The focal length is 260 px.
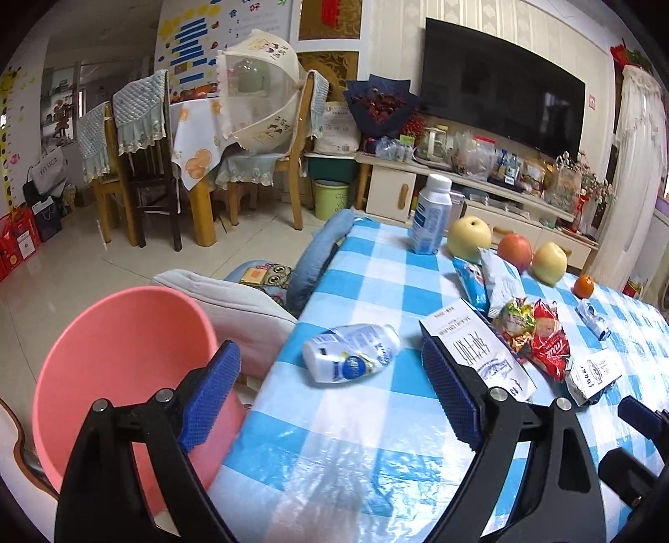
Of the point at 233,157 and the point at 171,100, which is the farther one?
the point at 171,100

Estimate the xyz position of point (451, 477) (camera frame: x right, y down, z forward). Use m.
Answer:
(0.094, 0.159, 0.135)

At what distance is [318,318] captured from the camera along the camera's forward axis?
281 millimetres

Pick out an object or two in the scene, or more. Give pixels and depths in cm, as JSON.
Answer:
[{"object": "pink bin", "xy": [117, 346], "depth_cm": 20.6}]

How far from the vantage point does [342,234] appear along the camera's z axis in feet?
1.479

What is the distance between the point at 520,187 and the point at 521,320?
144.3 centimetres

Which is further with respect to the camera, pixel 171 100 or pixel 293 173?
pixel 171 100

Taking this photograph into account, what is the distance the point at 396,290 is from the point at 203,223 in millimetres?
1178

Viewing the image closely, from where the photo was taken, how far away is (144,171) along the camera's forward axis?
101.2cm

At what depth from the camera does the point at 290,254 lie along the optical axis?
4.135 ft

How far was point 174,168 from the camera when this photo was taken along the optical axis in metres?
0.980

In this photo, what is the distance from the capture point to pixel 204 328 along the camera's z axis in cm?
17.9

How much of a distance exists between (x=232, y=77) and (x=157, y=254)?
1000mm

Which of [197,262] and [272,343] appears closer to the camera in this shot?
[272,343]

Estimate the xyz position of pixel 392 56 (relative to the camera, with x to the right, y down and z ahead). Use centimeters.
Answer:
(38.6, -134.8, 113.7)

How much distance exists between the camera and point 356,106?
1171mm

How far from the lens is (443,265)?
396 millimetres
